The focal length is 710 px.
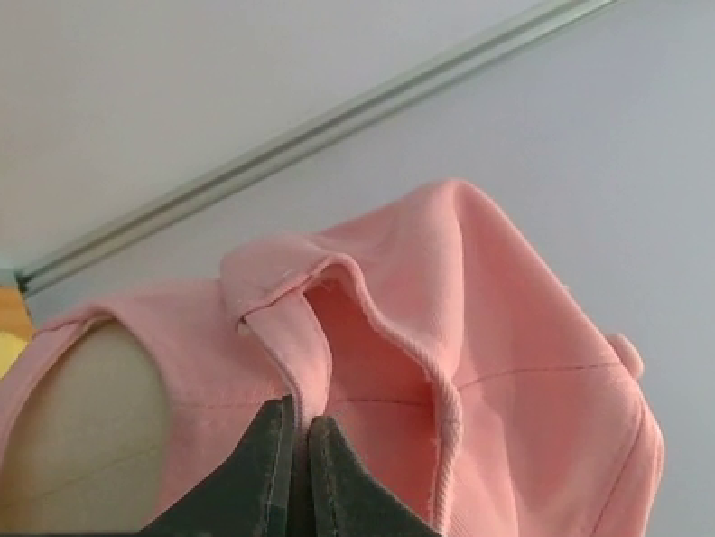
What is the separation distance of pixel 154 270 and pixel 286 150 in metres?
0.219

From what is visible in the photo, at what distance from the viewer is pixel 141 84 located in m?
0.571

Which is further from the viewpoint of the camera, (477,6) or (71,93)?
(477,6)

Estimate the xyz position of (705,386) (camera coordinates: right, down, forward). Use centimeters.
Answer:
(36.5, 12.5, 75.9)

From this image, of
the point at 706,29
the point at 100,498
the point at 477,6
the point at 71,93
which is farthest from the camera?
the point at 706,29

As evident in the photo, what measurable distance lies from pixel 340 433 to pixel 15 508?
3.31 inches

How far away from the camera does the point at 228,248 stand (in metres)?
0.849

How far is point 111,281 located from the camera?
0.869m

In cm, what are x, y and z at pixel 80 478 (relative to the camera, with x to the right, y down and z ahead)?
(-6.2, 4.7, 15.1)

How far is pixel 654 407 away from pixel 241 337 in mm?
711

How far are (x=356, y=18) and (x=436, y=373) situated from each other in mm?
529

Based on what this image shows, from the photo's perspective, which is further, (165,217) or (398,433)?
(165,217)

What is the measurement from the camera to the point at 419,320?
175mm

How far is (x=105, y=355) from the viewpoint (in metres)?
0.161

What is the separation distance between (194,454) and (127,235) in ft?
2.477

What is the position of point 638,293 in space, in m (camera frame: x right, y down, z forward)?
(0.299, 0.028, 0.775)

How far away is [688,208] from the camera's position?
0.774 meters

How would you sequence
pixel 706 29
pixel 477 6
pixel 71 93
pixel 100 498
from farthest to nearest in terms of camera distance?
pixel 706 29 > pixel 477 6 > pixel 71 93 > pixel 100 498

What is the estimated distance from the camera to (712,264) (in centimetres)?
76.6

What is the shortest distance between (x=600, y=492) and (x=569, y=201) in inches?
25.05

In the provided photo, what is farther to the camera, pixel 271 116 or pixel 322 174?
pixel 322 174

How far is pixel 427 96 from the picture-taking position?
0.821 metres

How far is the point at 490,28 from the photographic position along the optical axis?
2.596ft
